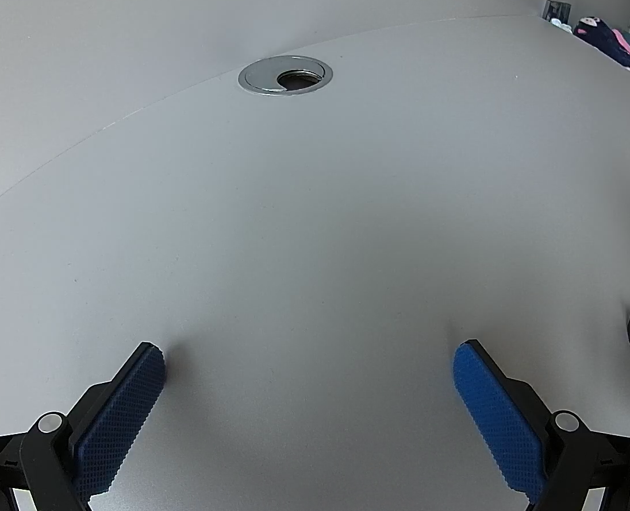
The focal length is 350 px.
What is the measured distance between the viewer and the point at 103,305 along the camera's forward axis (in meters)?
0.13

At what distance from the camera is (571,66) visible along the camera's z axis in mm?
301

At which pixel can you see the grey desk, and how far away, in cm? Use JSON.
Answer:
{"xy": [309, 236], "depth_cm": 14.6}

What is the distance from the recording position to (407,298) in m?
0.13

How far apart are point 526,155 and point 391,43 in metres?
0.16

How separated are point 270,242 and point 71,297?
3.61 inches

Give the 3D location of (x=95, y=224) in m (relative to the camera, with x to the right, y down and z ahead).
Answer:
(-0.107, -0.015, 0.149)

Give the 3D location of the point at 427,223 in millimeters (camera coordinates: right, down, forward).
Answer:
(50, -14, 152)

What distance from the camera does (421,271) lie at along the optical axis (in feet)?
0.45

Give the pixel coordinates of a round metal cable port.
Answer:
(284,76)

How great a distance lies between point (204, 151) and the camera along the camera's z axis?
178mm

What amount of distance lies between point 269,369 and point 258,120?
0.14 meters

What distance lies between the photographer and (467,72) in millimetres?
246

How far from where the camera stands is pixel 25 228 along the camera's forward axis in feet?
0.48

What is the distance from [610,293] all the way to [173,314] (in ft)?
0.66

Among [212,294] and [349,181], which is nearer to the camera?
[212,294]

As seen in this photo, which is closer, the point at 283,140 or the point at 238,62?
the point at 283,140

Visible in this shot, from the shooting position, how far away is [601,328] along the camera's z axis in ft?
0.40

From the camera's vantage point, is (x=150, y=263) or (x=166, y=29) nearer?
(x=150, y=263)
